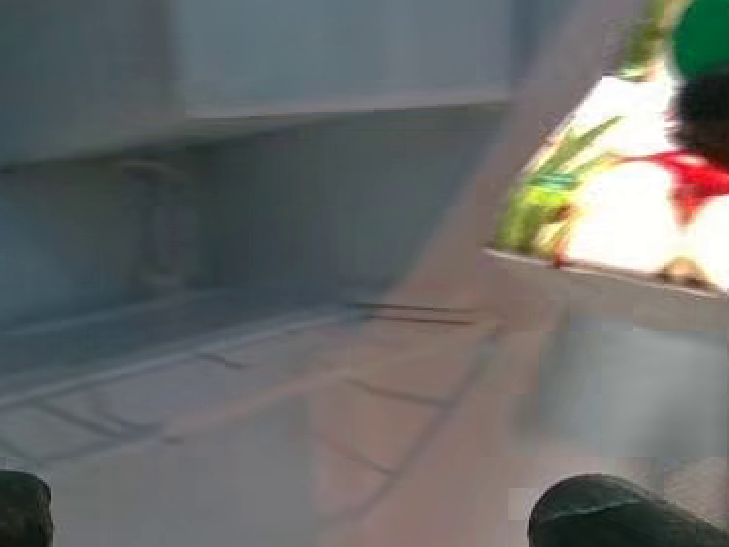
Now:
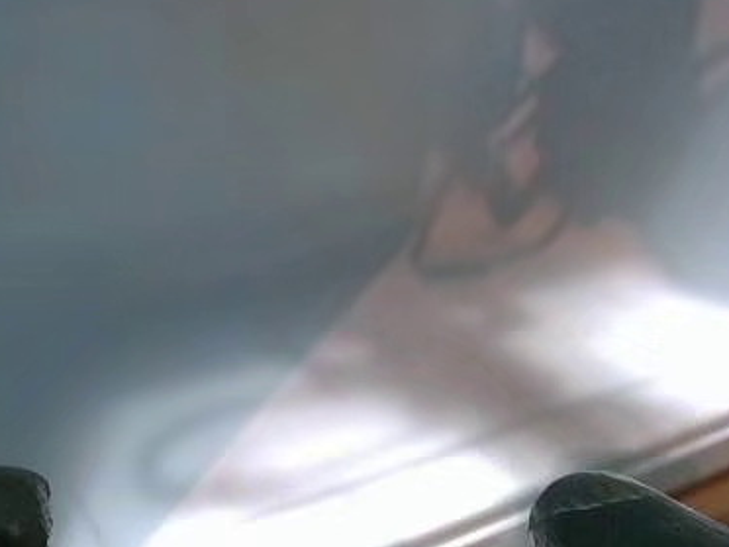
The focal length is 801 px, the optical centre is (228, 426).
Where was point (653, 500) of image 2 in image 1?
on the gripper
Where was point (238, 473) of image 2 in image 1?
out of view
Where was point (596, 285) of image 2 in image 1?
out of view
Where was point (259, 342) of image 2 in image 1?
out of view
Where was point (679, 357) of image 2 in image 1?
out of view
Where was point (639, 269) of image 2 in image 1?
out of view
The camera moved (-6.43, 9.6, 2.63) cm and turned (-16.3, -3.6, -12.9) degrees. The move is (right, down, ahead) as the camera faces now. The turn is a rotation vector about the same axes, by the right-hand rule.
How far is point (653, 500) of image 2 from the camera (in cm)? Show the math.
In image 1: it moves with the camera, so can't triangulate
Depth by eye ≈ 8.8 cm
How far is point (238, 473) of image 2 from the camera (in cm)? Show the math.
In image 1: out of view, so can't triangulate
Depth by eye ≈ 28.0 cm
